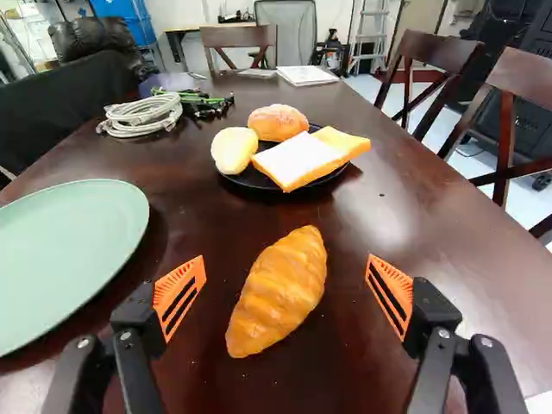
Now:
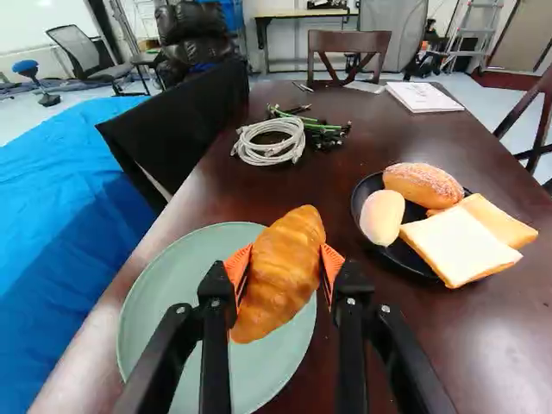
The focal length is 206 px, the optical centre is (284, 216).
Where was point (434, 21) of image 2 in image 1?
[335, 30]
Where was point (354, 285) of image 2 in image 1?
moved
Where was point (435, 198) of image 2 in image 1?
[282, 129]
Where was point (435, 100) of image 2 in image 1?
[316, 76]
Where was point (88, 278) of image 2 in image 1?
out of view
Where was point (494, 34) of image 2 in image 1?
[387, 37]
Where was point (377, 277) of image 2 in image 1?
[227, 202]
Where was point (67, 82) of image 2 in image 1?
out of view
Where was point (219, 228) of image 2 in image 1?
[55, 190]
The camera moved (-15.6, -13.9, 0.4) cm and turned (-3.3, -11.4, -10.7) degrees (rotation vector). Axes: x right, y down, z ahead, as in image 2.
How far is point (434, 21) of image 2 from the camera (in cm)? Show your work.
Same point in image 1: (335, 30)
Lens distortion: too large to triangulate
Depth ~ 307.8 cm
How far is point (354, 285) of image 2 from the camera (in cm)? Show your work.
Same point in image 1: it moved, so can't triangulate
Depth ~ 12.8 cm
